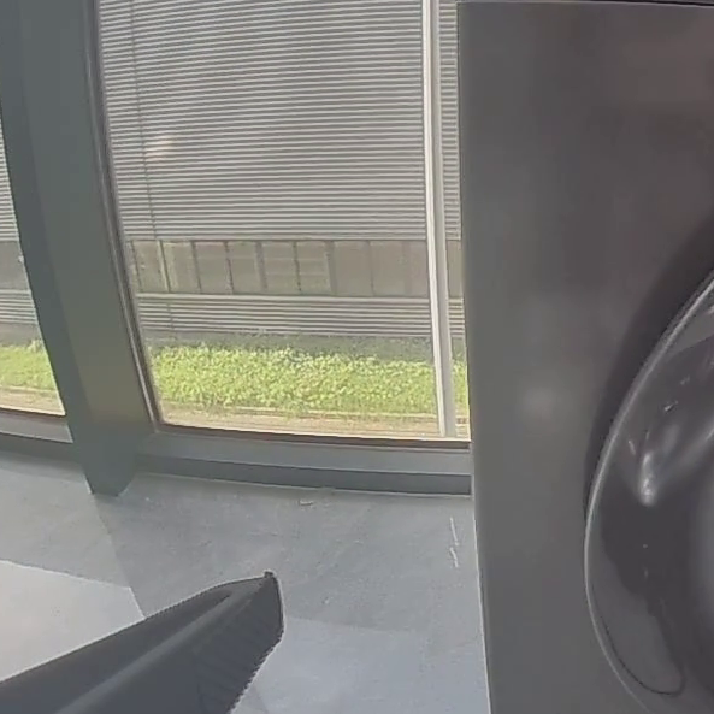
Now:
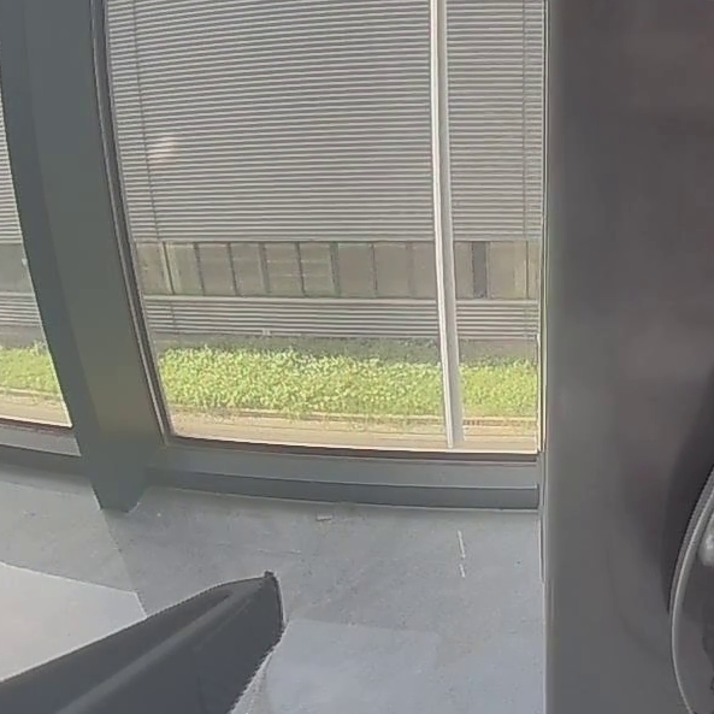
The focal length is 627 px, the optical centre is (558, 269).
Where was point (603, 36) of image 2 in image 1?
[504, 43]
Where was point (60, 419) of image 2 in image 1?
[55, 410]
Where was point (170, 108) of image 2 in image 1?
[167, 103]
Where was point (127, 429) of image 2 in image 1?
[118, 418]
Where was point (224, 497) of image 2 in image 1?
[214, 484]
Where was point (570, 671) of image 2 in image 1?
[506, 635]
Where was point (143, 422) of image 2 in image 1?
[134, 411]
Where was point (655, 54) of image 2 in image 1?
[551, 58]
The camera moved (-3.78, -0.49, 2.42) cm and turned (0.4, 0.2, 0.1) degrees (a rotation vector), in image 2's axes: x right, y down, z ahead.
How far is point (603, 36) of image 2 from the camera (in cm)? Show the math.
Match in image 1: (504, 43)
Lens distortion: too large to triangulate
Estimated depth: about 21.2 cm
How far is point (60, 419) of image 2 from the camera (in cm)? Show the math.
Match in image 1: (55, 410)
Lens distortion: too large to triangulate
Estimated depth: about 100.9 cm
